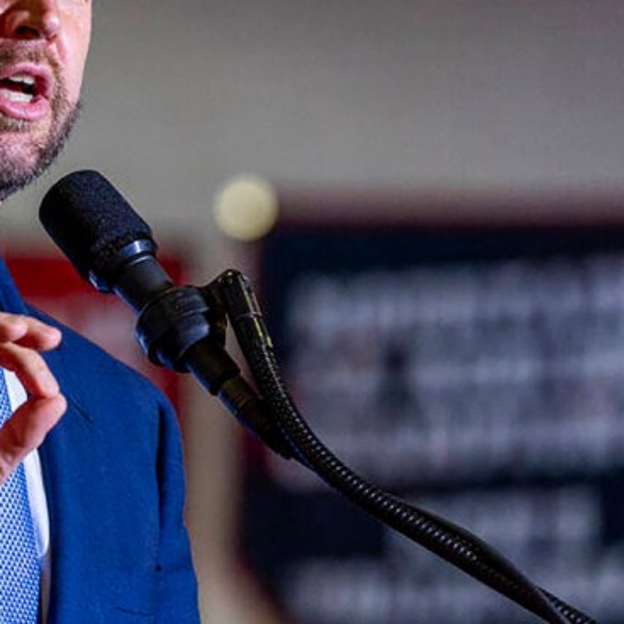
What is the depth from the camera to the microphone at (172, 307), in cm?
430.9
